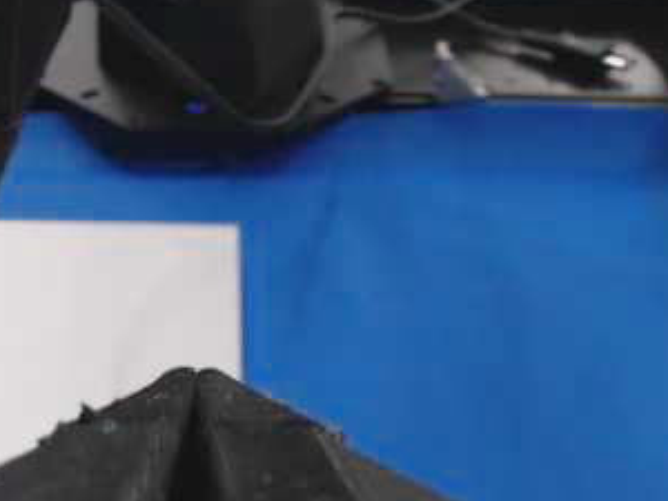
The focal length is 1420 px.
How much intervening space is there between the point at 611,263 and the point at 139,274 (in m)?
0.221

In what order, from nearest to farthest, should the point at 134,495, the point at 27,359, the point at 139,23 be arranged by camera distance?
the point at 134,495, the point at 27,359, the point at 139,23

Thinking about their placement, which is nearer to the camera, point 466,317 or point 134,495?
point 134,495

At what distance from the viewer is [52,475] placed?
0.275 feet

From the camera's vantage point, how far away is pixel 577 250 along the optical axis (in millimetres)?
689

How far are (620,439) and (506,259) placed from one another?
13.4cm

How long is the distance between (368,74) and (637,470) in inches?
12.93

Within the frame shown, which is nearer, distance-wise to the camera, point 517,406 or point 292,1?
point 517,406

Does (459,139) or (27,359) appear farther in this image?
(459,139)

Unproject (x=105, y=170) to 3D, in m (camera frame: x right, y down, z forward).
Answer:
(-0.116, -0.041, 0.722)

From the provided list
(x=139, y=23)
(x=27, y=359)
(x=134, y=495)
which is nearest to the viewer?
(x=134, y=495)

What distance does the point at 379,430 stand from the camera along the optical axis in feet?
1.818

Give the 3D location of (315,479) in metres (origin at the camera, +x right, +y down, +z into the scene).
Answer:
(-0.001, 0.014, 0.085)

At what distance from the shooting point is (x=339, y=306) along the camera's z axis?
62.9 cm

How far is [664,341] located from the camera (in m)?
0.629

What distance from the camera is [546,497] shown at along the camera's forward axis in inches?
20.89

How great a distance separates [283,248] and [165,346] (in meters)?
0.103

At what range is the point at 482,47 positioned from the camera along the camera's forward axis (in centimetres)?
87.4

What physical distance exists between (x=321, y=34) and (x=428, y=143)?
0.276ft

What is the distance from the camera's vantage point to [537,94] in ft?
2.650

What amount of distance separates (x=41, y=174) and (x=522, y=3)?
357 millimetres

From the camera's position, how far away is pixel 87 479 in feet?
0.274

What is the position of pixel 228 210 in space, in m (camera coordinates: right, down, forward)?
(-0.052, -0.020, 0.695)
